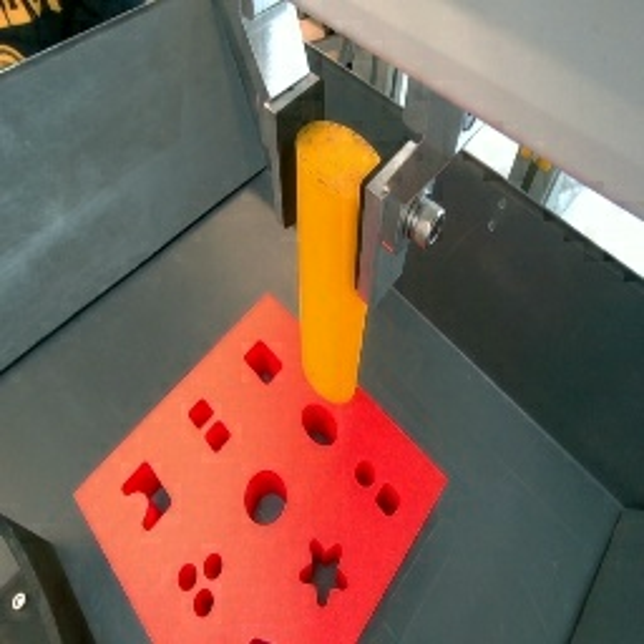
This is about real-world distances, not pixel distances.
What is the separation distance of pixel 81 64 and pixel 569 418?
0.621 metres

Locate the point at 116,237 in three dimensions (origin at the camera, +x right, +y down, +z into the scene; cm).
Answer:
(-24.8, -7.9, 48.9)

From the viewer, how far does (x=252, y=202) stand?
0.559 m

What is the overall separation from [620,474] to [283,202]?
1.331ft

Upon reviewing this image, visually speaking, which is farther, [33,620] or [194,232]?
[194,232]

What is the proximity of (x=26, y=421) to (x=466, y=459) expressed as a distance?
46.2 centimetres

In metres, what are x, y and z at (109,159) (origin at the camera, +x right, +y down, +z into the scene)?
(-0.255, -0.151, 0.483)

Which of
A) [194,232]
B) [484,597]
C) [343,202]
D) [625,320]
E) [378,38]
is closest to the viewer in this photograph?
[378,38]

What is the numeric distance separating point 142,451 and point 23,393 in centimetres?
18.2

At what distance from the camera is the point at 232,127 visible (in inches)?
22.07

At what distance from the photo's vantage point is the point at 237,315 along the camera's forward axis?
474 millimetres

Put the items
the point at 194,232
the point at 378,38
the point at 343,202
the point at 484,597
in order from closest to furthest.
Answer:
the point at 378,38, the point at 343,202, the point at 484,597, the point at 194,232

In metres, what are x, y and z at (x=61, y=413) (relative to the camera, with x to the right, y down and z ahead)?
(-0.270, 0.074, 0.414)

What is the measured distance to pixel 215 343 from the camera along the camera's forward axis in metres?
0.457

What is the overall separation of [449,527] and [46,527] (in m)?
0.380

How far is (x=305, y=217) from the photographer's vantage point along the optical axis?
13.7cm

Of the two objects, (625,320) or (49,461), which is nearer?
(625,320)

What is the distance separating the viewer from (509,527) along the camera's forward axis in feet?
1.226

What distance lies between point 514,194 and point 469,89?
32.5 cm

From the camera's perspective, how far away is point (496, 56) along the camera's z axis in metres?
0.063

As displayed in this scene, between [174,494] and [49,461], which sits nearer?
[174,494]

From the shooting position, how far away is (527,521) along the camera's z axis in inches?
14.79

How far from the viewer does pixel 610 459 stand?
0.375 meters
